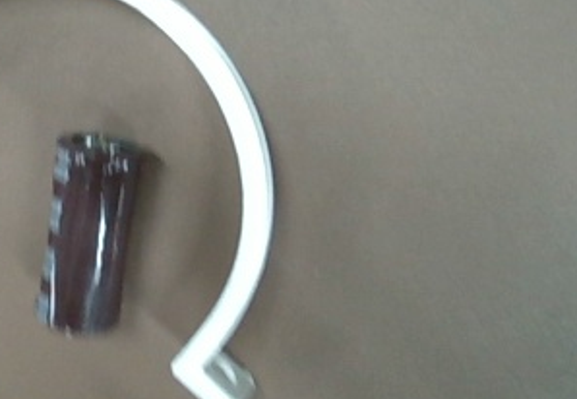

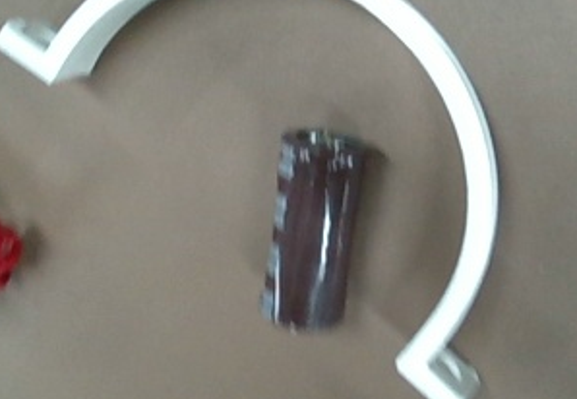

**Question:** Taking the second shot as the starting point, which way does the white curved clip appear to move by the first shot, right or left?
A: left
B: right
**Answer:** A

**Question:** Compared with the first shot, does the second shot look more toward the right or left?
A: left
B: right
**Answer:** A

